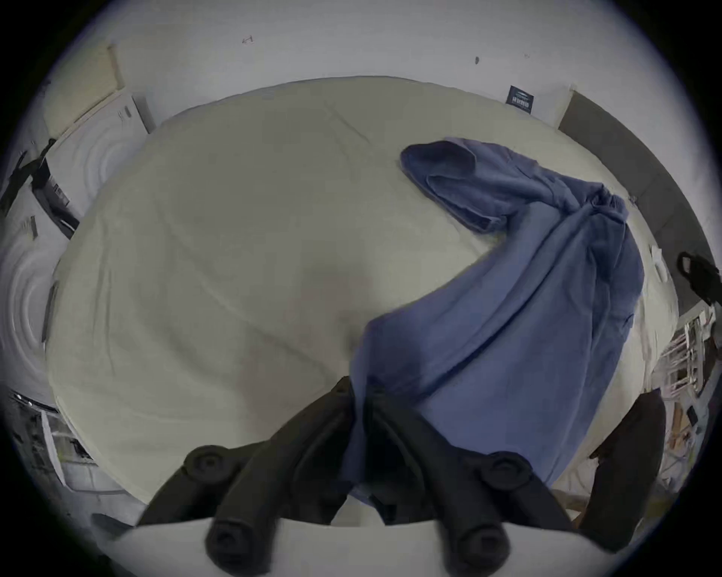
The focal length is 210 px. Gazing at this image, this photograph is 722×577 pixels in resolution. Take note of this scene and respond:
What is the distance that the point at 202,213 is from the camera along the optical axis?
0.17 metres

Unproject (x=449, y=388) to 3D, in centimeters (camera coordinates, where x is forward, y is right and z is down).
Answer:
(14.0, 6.5, 7.4)

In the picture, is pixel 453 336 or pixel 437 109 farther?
pixel 437 109

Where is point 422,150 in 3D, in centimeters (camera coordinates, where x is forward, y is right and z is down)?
(18.7, 6.3, -14.5)

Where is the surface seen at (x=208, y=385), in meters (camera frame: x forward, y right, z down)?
(0.108, -0.100, 0.063)

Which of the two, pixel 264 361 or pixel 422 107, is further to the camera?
pixel 422 107

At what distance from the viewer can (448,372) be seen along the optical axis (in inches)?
5.63

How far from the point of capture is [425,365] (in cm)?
13.9

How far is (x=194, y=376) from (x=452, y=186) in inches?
10.58

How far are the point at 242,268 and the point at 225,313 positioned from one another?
36mm

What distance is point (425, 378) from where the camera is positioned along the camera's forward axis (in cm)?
13.8

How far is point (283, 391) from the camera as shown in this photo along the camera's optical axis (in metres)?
0.11

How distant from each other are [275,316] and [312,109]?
0.40m

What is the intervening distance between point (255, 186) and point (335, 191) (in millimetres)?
86

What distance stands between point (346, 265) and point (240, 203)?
0.418ft

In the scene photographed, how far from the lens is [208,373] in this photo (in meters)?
0.11

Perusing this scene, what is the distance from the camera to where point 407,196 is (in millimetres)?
182

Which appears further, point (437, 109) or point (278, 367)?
point (437, 109)

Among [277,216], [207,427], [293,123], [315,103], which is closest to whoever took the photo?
[207,427]

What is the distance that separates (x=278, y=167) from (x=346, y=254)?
0.15 meters

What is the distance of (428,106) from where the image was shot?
0.34 m

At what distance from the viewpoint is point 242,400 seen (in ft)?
0.35

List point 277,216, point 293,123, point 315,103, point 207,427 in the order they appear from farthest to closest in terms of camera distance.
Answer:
point 315,103 → point 293,123 → point 277,216 → point 207,427
